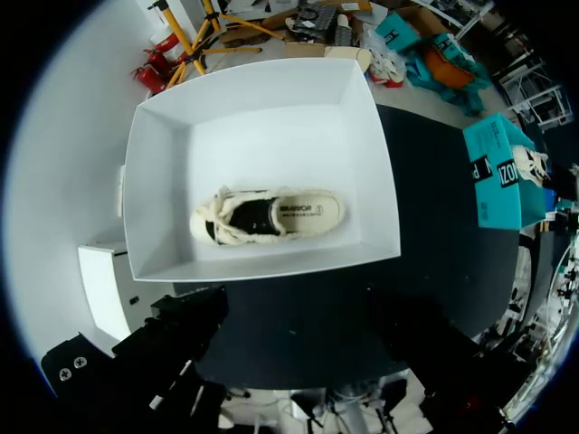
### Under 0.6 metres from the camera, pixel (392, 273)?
yes

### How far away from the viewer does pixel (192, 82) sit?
~0.209 metres

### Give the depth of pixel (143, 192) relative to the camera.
~0.249 metres

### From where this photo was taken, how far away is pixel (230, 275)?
~0.222 metres

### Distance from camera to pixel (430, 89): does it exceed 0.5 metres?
yes

